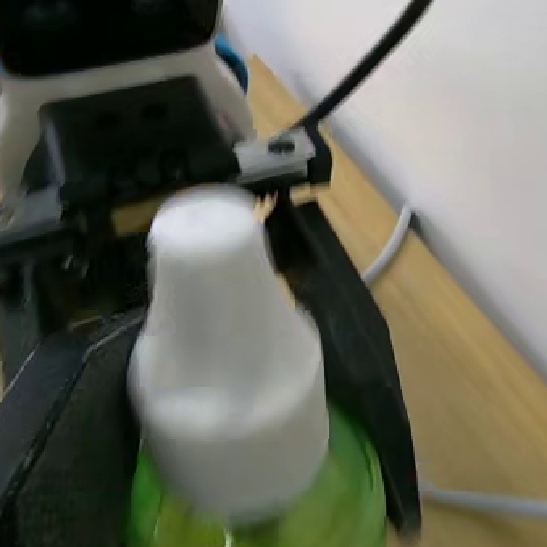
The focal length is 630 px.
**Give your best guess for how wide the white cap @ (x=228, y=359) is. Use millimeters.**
Approx. 25 millimeters.

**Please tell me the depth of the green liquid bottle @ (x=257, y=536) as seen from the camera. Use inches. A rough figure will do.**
Approx. 4 inches.

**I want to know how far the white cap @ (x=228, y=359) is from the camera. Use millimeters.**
Approx. 79 millimeters.

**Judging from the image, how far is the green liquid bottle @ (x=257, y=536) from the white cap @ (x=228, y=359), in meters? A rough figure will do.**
Approx. 0.03 meters.

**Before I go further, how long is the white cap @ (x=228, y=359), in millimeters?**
Approx. 47 millimeters.

